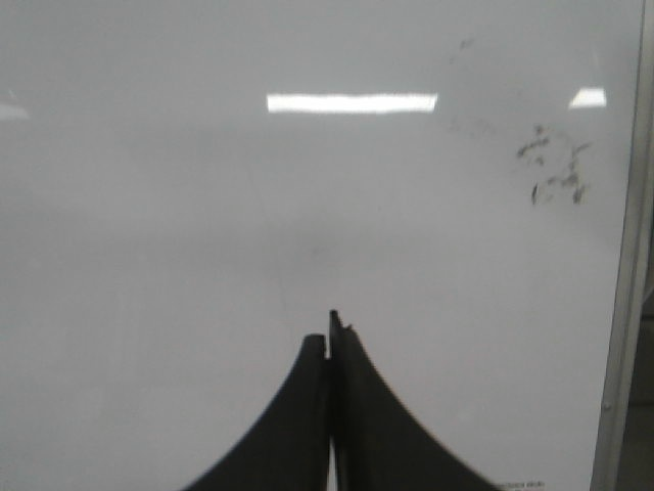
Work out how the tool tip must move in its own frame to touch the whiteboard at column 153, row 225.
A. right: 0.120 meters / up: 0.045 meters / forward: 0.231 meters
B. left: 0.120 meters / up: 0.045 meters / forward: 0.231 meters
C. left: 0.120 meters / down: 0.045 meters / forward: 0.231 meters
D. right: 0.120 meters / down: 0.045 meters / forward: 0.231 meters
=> C
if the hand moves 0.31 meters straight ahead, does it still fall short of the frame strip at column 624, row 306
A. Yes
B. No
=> B
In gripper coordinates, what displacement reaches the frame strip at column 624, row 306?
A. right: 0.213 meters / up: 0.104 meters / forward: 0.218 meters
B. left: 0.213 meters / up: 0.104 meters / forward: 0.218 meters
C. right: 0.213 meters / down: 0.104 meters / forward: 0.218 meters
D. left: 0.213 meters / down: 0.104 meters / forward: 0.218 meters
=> C
